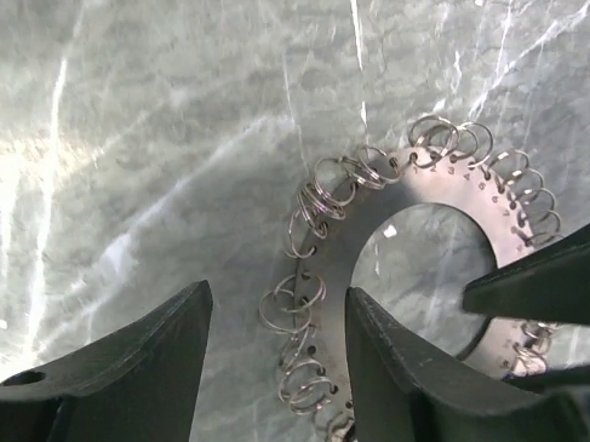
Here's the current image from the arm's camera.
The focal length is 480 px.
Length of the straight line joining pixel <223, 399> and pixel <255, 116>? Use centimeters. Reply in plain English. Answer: Roughly 12.1 centimetres.
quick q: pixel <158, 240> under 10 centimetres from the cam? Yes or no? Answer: no
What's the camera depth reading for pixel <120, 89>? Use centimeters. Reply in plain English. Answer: Looks like 18.1 centimetres.
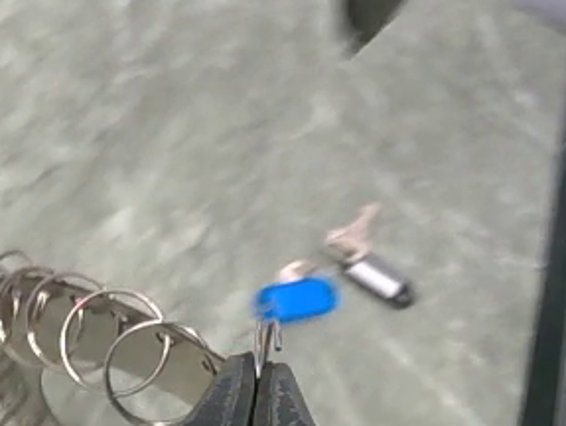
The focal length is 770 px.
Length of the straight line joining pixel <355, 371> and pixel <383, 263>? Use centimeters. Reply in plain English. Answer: Roughly 7.7 centimetres.
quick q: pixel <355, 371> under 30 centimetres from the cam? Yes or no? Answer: no
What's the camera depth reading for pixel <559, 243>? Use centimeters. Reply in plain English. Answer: Looks like 52.1 centimetres.
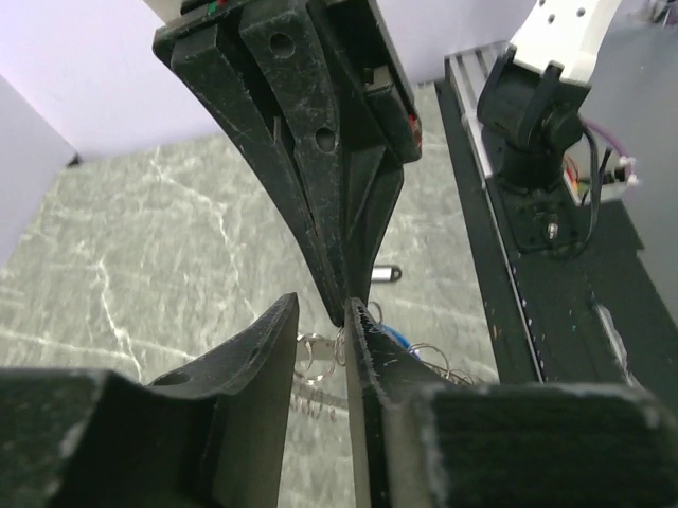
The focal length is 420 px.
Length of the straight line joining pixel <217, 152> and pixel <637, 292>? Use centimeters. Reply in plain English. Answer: Roughly 59.6 centimetres.
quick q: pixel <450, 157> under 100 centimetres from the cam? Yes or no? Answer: yes
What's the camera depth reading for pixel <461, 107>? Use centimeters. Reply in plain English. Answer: Looks like 59.5 centimetres.
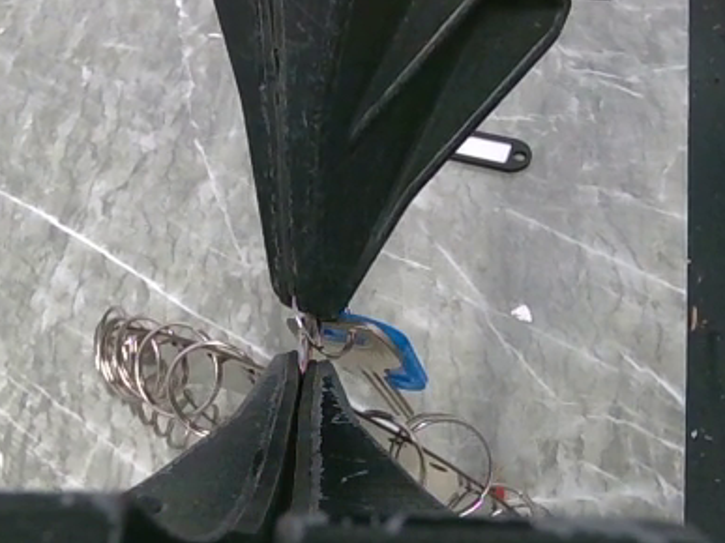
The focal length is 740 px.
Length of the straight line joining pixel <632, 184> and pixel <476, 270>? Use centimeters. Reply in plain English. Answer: Roughly 9.2 centimetres.
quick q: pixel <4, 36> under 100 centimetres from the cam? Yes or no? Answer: yes
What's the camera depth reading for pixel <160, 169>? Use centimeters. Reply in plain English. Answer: Looks like 41.3 centimetres.
